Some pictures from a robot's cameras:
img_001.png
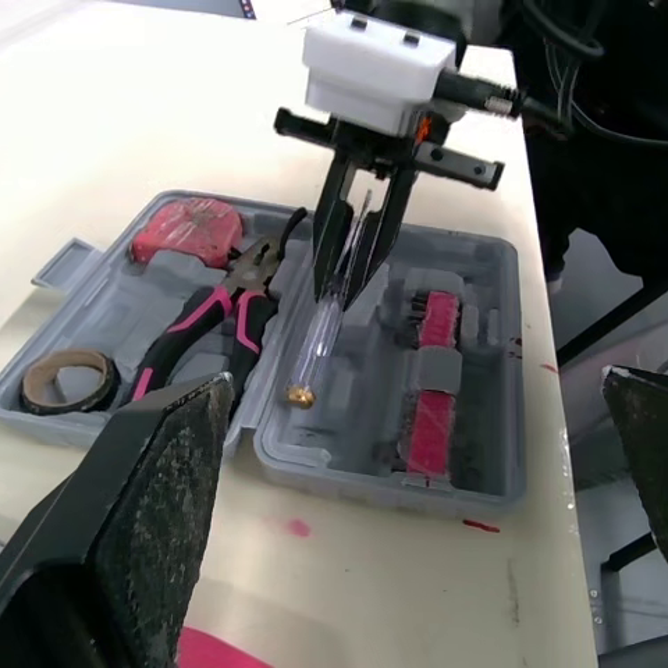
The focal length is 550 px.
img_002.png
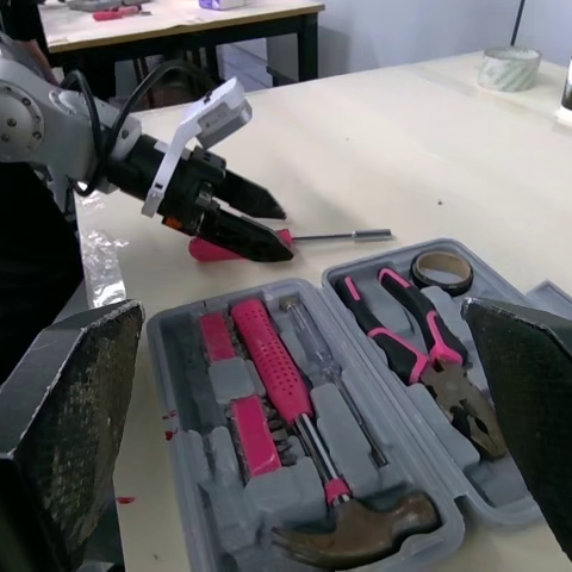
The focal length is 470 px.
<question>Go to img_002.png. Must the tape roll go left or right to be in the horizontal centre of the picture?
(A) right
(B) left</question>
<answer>(B) left</answer>
